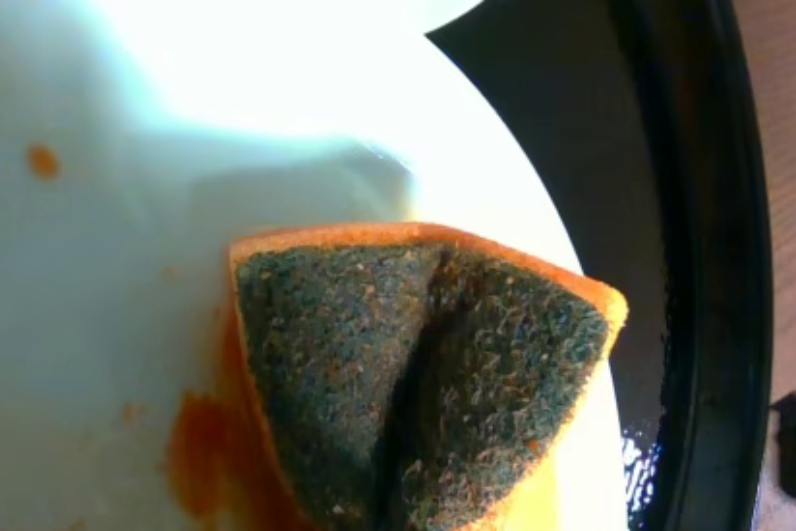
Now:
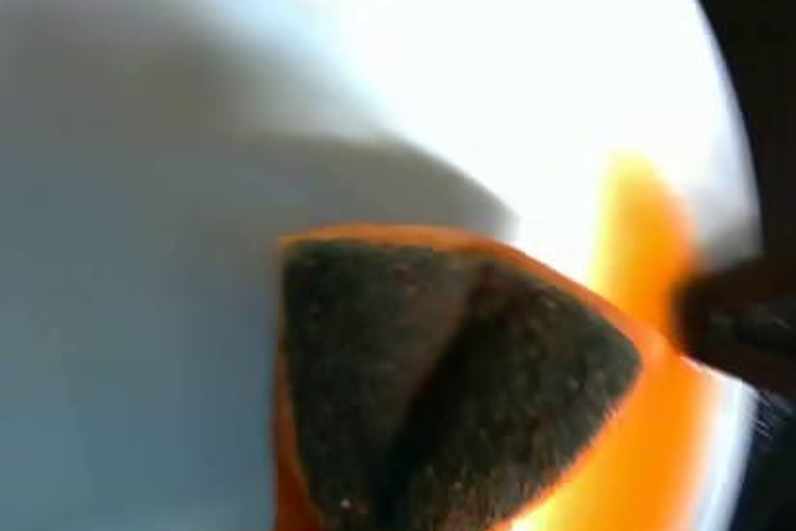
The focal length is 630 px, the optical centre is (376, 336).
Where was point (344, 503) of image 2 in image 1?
on the gripper
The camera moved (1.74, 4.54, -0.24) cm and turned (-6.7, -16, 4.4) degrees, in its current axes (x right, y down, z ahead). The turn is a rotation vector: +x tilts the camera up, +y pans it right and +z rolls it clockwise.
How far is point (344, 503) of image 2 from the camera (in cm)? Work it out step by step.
Same point in image 1: it moves with the camera, so can't triangulate
Depth ≈ 8.2 cm
